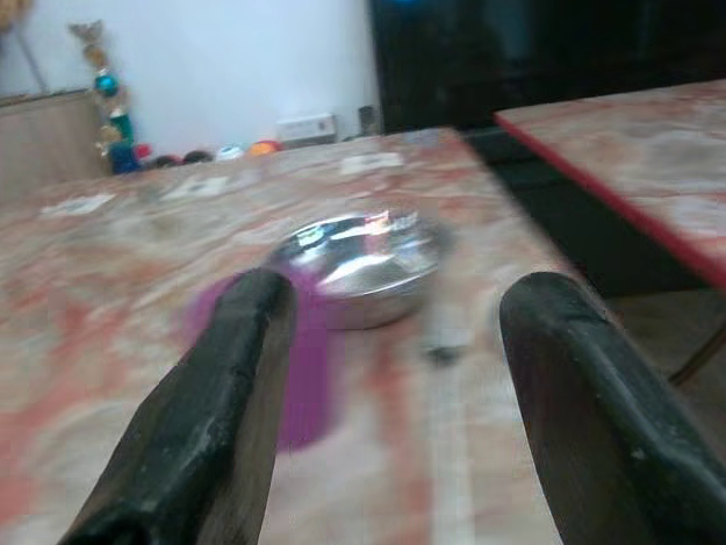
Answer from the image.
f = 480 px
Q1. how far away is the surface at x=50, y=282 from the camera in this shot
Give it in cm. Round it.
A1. 52 centimeters

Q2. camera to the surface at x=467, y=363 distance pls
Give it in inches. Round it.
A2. 12 inches

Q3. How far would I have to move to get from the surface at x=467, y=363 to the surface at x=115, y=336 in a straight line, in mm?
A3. 288 millimeters

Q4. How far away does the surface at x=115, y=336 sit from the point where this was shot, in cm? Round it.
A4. 39 centimeters

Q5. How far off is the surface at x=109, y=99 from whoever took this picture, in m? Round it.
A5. 1.35 meters

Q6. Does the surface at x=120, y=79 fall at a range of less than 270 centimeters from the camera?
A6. Yes

